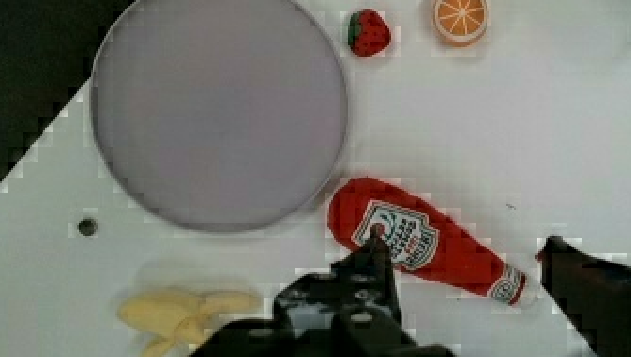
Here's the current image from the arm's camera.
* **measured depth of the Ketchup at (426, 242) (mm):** 527
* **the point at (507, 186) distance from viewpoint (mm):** 567
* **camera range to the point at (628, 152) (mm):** 564
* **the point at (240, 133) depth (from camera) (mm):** 566
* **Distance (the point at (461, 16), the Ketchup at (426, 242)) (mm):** 223
